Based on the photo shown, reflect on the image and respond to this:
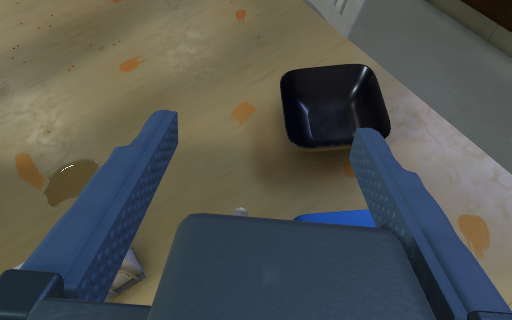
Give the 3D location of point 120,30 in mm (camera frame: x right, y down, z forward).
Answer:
(-289, -276, 770)

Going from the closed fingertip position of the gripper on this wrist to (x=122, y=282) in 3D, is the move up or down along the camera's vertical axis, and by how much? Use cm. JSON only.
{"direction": "down", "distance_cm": 17.9}

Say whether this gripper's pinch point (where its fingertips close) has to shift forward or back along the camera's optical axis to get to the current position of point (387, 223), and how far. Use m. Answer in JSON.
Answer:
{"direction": "back", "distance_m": 0.051}

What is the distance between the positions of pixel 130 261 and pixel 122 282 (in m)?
0.05

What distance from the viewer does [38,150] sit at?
62.9 cm

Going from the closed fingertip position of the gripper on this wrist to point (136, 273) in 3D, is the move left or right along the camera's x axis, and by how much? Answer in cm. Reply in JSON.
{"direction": "left", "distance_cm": 17.0}

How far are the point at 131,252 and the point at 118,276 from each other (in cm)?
4.2

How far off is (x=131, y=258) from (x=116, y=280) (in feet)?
0.11

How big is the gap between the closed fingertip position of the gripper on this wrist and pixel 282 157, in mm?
422

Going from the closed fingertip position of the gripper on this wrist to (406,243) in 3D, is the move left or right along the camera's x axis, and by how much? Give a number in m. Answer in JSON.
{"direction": "right", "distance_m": 0.039}

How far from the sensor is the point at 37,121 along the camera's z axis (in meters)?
0.66

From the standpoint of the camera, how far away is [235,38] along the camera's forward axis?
2.406ft

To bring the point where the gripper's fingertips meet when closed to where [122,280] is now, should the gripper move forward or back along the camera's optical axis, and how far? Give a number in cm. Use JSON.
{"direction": "forward", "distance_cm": 32.2}

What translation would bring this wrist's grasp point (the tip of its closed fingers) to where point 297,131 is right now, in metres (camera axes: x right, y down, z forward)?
(0.062, -0.035, 0.413)

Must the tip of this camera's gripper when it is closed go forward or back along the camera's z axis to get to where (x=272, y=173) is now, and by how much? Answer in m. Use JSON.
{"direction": "forward", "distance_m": 0.407}

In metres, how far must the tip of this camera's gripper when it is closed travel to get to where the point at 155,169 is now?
0.06

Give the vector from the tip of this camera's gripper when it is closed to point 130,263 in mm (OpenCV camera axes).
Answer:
(-167, 146, 300)

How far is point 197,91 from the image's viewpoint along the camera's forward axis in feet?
2.20

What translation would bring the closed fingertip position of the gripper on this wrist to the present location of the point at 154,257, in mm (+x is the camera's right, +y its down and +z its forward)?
(-151, 152, 353)

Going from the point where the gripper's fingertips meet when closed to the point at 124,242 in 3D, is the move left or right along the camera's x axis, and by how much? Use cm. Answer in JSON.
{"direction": "left", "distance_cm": 4.3}
